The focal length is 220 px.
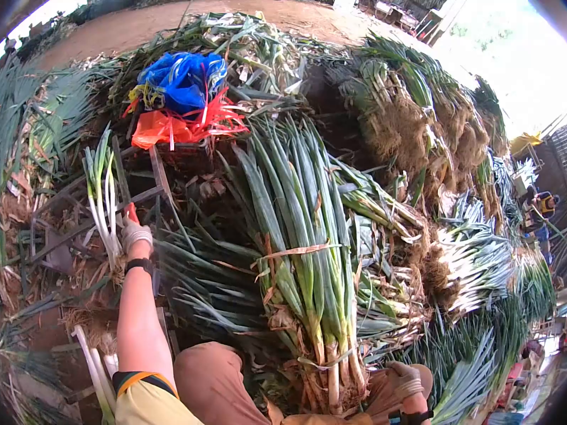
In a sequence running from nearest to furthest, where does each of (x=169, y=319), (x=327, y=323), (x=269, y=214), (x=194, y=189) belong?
(x=327, y=323)
(x=269, y=214)
(x=169, y=319)
(x=194, y=189)

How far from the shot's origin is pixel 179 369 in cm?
27.4

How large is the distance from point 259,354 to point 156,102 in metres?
0.983

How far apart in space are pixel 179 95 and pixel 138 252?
59.0cm

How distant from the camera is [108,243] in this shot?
44.0 cm

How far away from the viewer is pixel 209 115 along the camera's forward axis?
69.5cm

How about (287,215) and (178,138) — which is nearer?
(287,215)

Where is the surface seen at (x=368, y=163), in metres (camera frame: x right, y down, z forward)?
(0.470, -0.275, 1.130)

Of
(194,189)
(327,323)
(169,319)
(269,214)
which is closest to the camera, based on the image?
(327,323)

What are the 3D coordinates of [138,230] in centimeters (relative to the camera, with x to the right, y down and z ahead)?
(-33.5, 3.9, 42.5)

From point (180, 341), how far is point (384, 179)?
1211 millimetres

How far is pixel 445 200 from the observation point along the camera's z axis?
4.257 feet

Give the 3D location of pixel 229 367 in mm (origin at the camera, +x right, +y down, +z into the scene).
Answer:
(-105, 309, 345)

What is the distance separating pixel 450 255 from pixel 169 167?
1.570m

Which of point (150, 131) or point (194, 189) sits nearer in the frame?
point (150, 131)

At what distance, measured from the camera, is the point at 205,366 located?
11.68 inches

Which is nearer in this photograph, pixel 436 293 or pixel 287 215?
pixel 287 215

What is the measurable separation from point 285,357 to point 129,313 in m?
0.499

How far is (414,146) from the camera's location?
3.259 feet

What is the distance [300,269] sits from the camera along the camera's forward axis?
21.70 inches

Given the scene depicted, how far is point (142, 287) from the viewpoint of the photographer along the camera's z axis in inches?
11.64

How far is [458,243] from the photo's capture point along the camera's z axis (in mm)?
1015

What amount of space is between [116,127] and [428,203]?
2.013m
